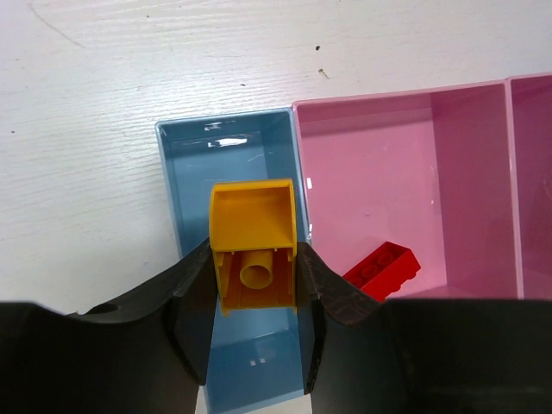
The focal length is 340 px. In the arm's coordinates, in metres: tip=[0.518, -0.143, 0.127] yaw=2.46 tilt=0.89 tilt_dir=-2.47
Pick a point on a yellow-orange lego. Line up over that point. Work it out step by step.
Yellow-orange lego: pixel (252, 215)
Where the gripper would land: (257, 248)
Offset right in the image ~ -0.004 m
Offset up in the image ~ 0.015 m
Image right, in the arm's axes = (cos(yaw), sin(yaw)) = (cos(2.46), sin(2.46)) = (-0.777, 0.630)
Image up, in the arm's axes = (-sin(yaw), cos(yaw)) = (-0.630, -0.777)
Move = offset right * image right + offset up * image up = -0.004 * (-0.777, 0.630) + 0.015 * (-0.630, -0.777) = (-0.006, -0.014) m
Target = tip + move = (0.518, -0.143) + (-0.006, -0.014) = (0.512, -0.157) m
Distance to move = sqrt((-0.006)**2 + (-0.014)**2) = 0.015 m
Lined up before the move (within 0.02 m)? 0.015 < 0.02, so yes
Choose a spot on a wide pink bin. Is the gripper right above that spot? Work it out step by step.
Wide pink bin: pixel (407, 168)
Where the gripper would land: (257, 248)
Offset right in the image ~ 0.153 m
Offset up in the image ~ 0.049 m
Image right, in the arm's axes = (cos(yaw), sin(yaw)) = (cos(2.46), sin(2.46)) = (-0.777, 0.630)
Image up, in the arm's axes = (-sin(yaw), cos(yaw)) = (-0.630, -0.777)
Move = offset right * image right + offset up * image up = 0.153 * (-0.777, 0.630) + 0.049 * (-0.630, -0.777) = (-0.150, 0.058) m
Target = tip + move = (0.518, -0.143) + (-0.150, 0.058) = (0.368, -0.085) m
Distance to move = sqrt((-0.150)**2 + 0.058**2) = 0.161 m
Lined up (within 0.02 m)? 0.161 >= 0.02, so no
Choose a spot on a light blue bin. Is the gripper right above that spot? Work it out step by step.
Light blue bin: pixel (254, 374)
Where the gripper would land: (257, 248)
Offset right in the image ~ 0.012 m
Offset up in the image ~ -0.089 m
Image right, in the arm's axes = (cos(yaw), sin(yaw)) = (cos(2.46), sin(2.46)) = (-0.777, 0.630)
Image up, in the arm's axes = (-sin(yaw), cos(yaw)) = (-0.630, -0.777)
Move = offset right * image right + offset up * image up = 0.012 * (-0.777, 0.630) + (-0.089) * (-0.630, -0.777) = (0.047, 0.077) m
Target = tip + move = (0.518, -0.143) + (0.047, 0.077) = (0.565, -0.066) m
Distance to move = sqrt(0.047**2 + 0.077**2) = 0.090 m
Lined up (within 0.02 m)? 0.090 >= 0.02, so no
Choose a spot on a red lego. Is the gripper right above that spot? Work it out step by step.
Red lego: pixel (380, 275)
Where the gripper would land: (257, 248)
Offset right in the image ~ 0.111 m
Offset up in the image ~ -0.034 m
Image right, in the arm's axes = (cos(yaw), sin(yaw)) = (cos(2.46), sin(2.46)) = (-0.777, 0.630)
Image up, in the arm's axes = (-sin(yaw), cos(yaw)) = (-0.630, -0.777)
Move = offset right * image right + offset up * image up = 0.111 * (-0.777, 0.630) + (-0.034) * (-0.630, -0.777) = (-0.065, 0.096) m
Target = tip + move = (0.518, -0.143) + (-0.065, 0.096) = (0.453, -0.047) m
Distance to move = sqrt((-0.065)**2 + 0.096**2) = 0.116 m
Lined up (within 0.02 m)? 0.116 >= 0.02, so no
